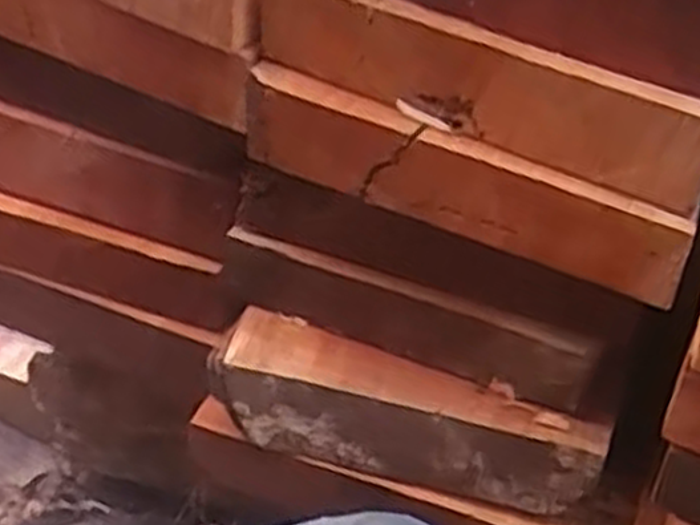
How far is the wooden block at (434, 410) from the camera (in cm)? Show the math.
Edge pixels: (209, 358), (594, 490)
True size ~ 19.9 cm
Size in pixels = sqrt((594 - 209)**2 + (490 - 358)**2) = 407 px
Focal length ~ 1020 px
Depth = focal length * true size / size in pixels = 1020 * 19.9 / 407 = 49.9 cm
